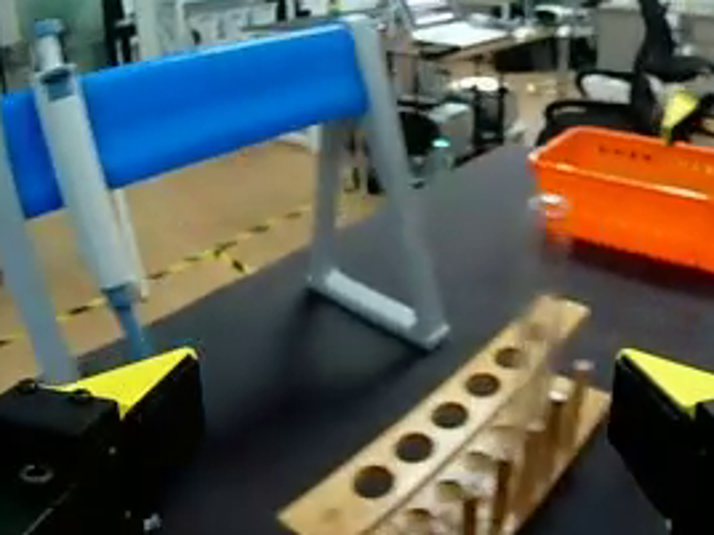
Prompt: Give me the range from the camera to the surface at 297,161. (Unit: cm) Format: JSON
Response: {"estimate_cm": 322.6}

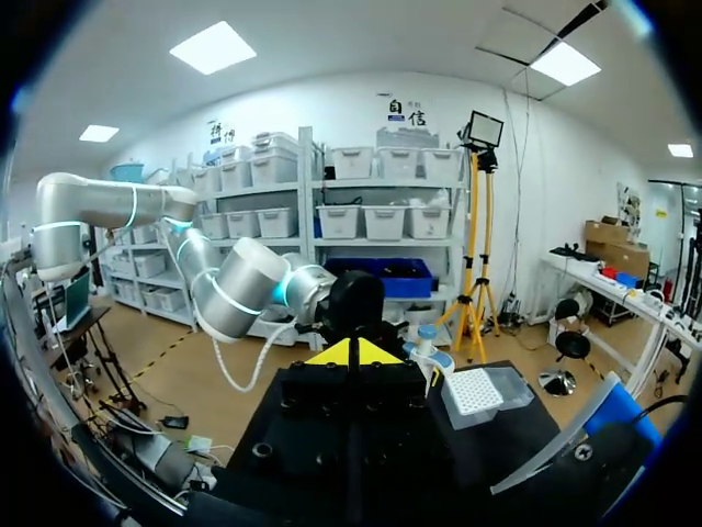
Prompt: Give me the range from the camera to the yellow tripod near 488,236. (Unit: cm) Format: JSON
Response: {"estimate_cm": 163.5}

